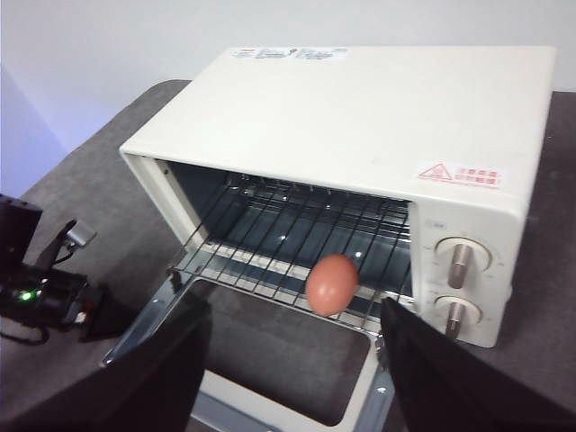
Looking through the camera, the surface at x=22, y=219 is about 0.390 meters away.
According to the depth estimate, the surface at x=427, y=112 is 0.327 meters from the camera.
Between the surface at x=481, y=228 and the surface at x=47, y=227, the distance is 0.689 meters.
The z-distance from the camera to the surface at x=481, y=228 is 0.262 meters.
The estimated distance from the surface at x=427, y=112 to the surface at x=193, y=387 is 0.287 meters.
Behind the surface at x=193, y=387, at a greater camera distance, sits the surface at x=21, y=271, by 0.297 meters.
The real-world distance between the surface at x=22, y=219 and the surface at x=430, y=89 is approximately 0.394 meters.
